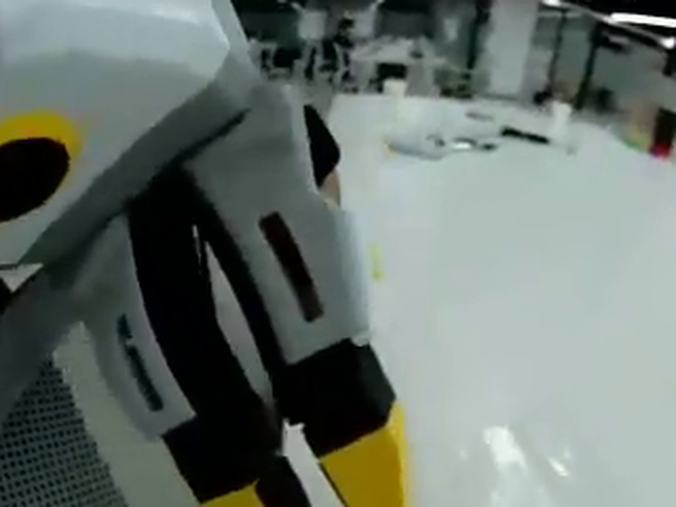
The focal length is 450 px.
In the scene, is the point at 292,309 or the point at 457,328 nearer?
the point at 292,309

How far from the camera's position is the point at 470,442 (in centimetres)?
26.0

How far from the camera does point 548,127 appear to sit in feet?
4.082

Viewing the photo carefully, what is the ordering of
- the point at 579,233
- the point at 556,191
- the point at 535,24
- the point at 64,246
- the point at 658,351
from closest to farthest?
the point at 64,246, the point at 658,351, the point at 579,233, the point at 556,191, the point at 535,24

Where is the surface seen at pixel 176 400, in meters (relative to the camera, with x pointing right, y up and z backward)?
(-0.044, -0.035, -0.108)

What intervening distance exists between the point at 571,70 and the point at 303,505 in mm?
5217

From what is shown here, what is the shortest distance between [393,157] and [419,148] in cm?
4.9

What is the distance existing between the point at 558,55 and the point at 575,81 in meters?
0.362

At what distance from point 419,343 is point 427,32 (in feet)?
16.271

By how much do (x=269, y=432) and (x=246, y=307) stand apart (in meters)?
0.033

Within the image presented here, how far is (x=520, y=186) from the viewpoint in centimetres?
72.0

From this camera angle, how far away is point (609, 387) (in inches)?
11.82

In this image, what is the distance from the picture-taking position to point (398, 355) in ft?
1.107

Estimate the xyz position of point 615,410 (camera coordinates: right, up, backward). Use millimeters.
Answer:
(211, -114, -277)

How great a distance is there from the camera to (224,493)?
0.358 ft

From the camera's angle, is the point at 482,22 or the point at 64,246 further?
the point at 482,22

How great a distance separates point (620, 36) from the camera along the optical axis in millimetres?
3513

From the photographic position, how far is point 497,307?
0.397 m

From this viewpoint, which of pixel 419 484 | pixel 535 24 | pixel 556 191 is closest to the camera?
pixel 419 484

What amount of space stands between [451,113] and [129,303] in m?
1.256

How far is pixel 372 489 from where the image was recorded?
101 millimetres

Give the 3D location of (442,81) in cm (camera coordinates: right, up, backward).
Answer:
(103.0, 195.4, -462.8)

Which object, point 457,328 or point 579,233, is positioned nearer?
point 457,328
